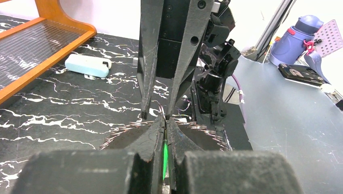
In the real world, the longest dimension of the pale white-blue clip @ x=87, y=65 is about 0.108 m.
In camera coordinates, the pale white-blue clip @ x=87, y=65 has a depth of 0.430 m.
